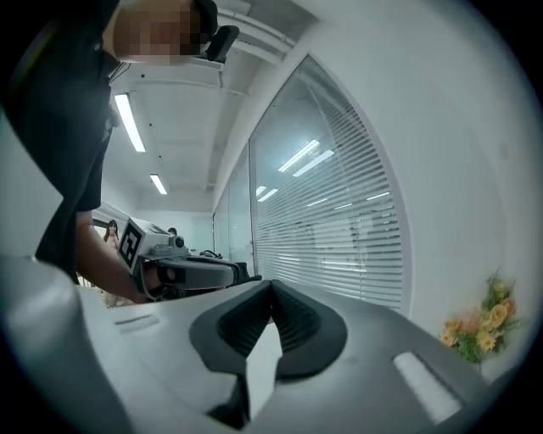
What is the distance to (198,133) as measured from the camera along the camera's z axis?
7.839 feet

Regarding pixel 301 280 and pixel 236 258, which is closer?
pixel 301 280

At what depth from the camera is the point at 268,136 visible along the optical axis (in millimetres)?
1044

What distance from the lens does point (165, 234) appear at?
183mm

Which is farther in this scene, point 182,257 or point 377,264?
point 377,264

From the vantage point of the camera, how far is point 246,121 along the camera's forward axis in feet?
5.16

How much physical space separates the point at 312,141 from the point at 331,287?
727mm

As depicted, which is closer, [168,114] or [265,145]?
[265,145]

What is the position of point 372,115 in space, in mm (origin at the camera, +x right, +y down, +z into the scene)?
(365, -366, 324)

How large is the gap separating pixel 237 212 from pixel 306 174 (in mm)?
1300

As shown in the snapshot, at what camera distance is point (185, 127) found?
213.2 cm

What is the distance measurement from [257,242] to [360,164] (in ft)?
3.24

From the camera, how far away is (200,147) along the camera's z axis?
279.9 cm

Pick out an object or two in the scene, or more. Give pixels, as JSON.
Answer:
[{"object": "flowers", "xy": [479, 326]}]

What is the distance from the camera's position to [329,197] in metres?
0.54

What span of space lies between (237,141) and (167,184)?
12.760ft

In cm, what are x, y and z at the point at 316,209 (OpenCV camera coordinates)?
(21.5, -3.1, 60.3)

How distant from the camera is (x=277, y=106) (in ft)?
2.99
